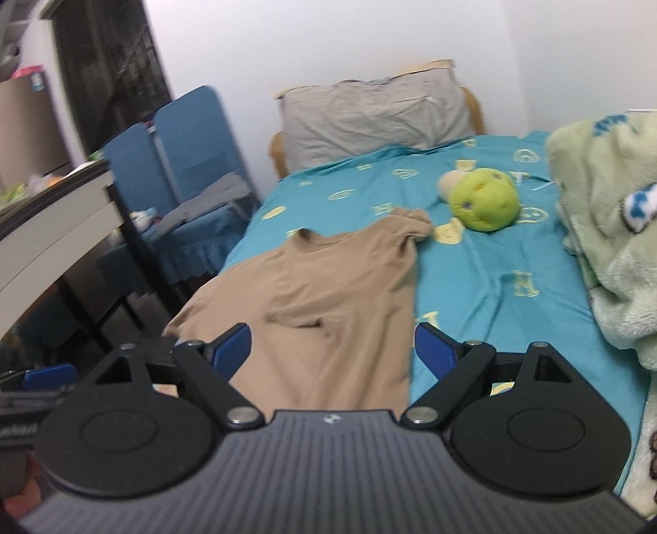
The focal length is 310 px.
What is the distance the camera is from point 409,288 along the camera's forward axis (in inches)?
14.89

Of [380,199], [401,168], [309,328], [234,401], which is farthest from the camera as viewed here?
[401,168]

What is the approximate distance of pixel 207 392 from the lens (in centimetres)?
6.2

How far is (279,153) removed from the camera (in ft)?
3.73

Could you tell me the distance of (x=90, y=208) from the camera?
59.8cm

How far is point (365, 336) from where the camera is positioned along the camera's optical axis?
0.33 meters

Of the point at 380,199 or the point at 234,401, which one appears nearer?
the point at 234,401

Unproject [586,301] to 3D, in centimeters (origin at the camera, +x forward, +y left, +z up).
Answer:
(28.3, -31.9, -6.0)

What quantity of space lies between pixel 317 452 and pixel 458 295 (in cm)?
35.7

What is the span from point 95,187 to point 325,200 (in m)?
0.65

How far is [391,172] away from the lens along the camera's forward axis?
847 millimetres

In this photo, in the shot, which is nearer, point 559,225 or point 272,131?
point 559,225

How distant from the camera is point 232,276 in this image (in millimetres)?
549

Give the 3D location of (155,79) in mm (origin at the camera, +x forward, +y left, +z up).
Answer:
(1191, 932, 907)

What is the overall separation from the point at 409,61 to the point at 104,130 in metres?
1.76

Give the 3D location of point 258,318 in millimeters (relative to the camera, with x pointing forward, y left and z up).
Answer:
(430, 112, -95)

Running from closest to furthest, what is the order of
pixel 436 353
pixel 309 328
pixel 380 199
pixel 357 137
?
1. pixel 436 353
2. pixel 309 328
3. pixel 380 199
4. pixel 357 137

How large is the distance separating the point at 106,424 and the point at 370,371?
0.865 feet

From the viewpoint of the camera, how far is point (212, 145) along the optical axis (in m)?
1.26

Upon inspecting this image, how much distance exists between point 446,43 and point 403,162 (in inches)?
23.61

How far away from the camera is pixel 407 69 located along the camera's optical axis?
96.8 centimetres

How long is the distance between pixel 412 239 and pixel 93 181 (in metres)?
0.79

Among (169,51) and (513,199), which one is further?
(169,51)
